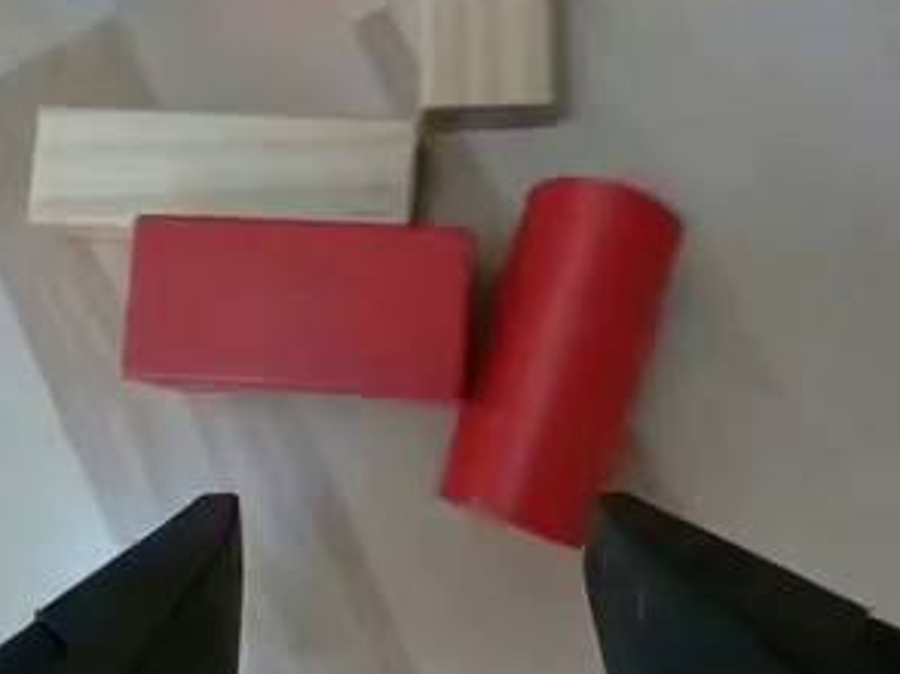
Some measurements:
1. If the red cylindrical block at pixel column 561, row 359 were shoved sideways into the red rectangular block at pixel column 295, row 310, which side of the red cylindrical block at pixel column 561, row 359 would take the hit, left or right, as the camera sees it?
left
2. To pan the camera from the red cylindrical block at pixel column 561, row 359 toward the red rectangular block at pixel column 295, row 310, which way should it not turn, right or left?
right
